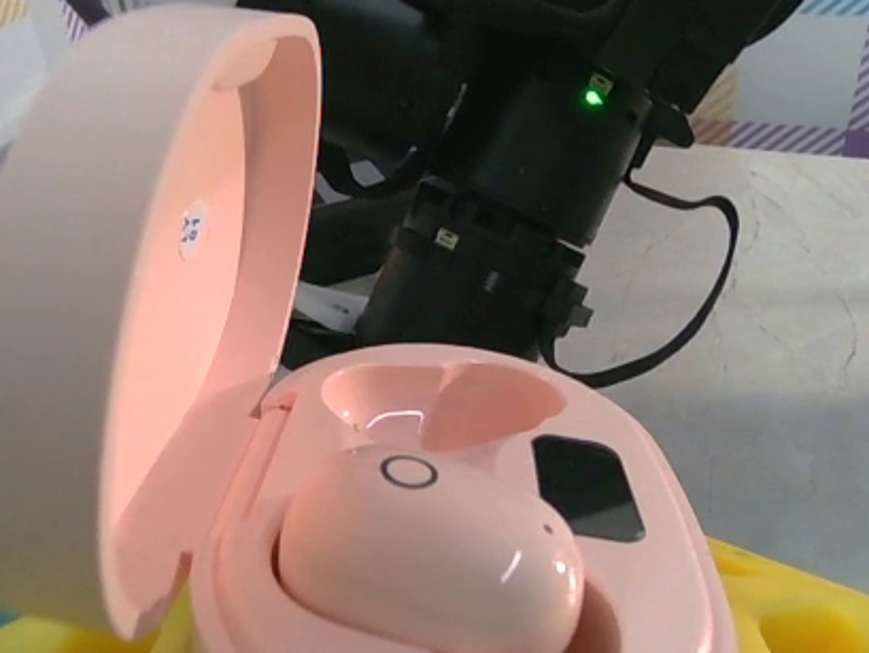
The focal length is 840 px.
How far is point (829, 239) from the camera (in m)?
0.488
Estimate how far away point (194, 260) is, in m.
0.078
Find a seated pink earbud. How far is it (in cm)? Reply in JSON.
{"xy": [409, 547], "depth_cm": 5.4}
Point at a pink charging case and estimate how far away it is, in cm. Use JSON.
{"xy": [124, 288], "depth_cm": 4.3}
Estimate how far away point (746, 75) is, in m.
0.653
